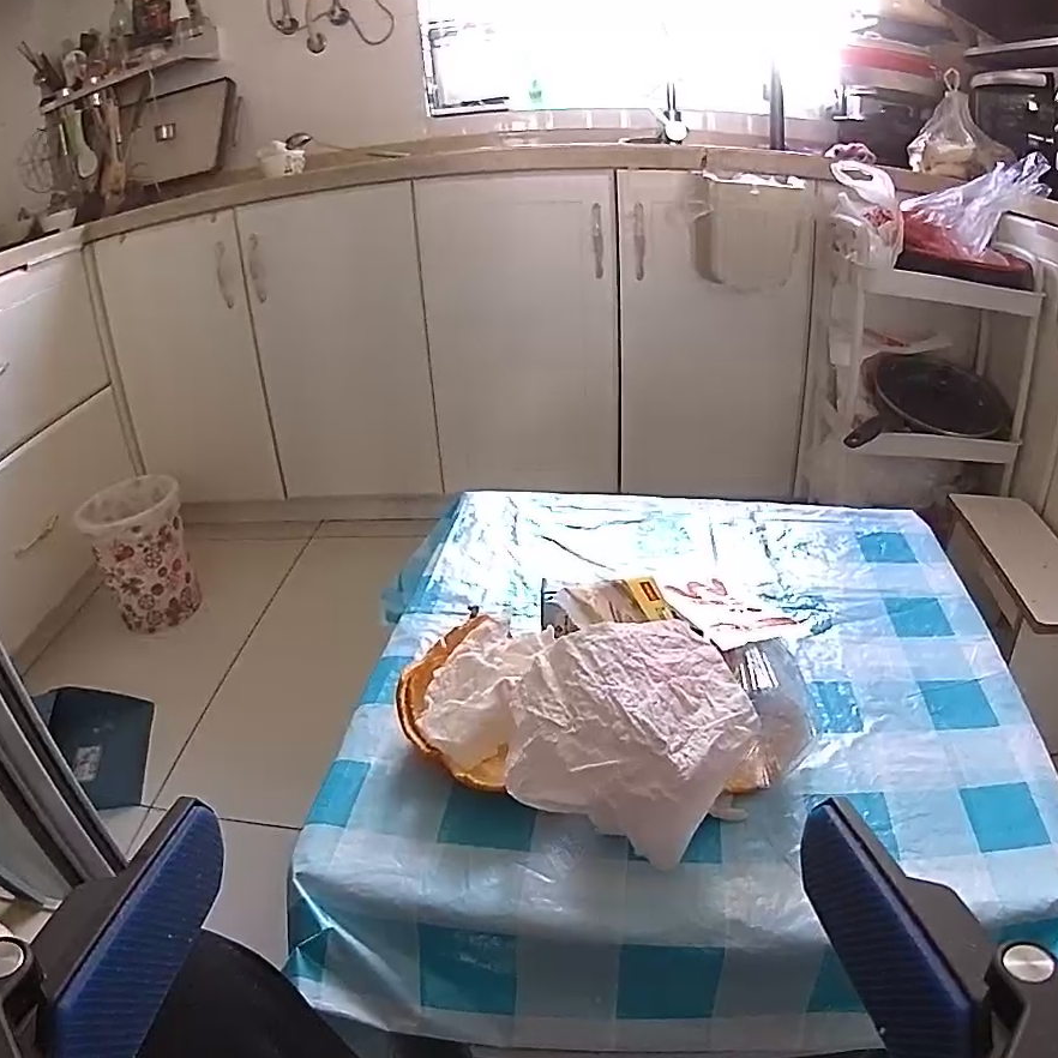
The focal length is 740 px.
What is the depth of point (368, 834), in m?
0.427
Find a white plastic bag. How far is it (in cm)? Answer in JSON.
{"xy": [635, 721], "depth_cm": 39.4}
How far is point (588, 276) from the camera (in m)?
1.269
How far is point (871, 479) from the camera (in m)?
1.199
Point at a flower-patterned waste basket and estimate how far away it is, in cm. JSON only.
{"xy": [136, 531], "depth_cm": 124.4}
